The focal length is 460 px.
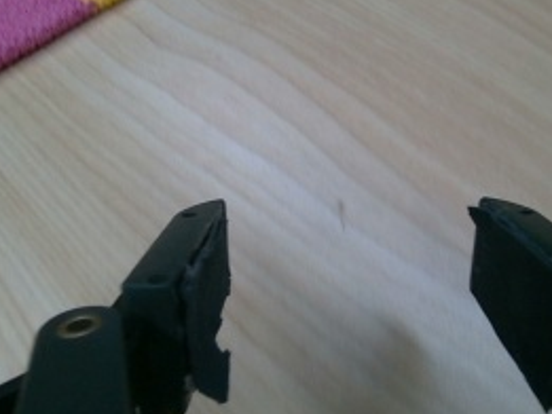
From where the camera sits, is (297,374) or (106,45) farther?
(106,45)

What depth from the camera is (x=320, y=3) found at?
0.616ft

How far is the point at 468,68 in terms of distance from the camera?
0.170 meters

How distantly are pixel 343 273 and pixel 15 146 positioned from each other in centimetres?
11.4

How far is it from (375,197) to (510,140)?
0.055 meters

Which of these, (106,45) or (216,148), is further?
(106,45)

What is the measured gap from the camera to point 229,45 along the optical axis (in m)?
0.177

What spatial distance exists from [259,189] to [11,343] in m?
0.080

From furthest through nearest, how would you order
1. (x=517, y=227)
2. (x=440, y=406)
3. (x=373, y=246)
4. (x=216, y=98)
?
1. (x=216, y=98)
2. (x=373, y=246)
3. (x=440, y=406)
4. (x=517, y=227)

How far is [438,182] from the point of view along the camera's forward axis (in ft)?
0.485

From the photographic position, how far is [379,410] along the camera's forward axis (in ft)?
0.388

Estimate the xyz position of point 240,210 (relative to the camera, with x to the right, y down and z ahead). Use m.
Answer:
(-0.011, 0.001, 0.145)

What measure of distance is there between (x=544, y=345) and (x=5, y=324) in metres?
0.130

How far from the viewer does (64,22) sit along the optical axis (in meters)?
0.179

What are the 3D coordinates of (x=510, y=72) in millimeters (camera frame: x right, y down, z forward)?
(91, -52, 169)

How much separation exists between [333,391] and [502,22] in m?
0.161

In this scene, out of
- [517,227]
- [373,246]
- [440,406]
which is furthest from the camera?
[373,246]

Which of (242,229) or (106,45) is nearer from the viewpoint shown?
(242,229)

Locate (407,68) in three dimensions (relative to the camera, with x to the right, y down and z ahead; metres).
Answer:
(0.050, -0.053, 0.171)

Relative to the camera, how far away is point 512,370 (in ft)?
0.397

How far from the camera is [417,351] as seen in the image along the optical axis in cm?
12.5

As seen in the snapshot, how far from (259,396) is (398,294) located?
48 mm

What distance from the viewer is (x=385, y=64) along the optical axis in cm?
17.2
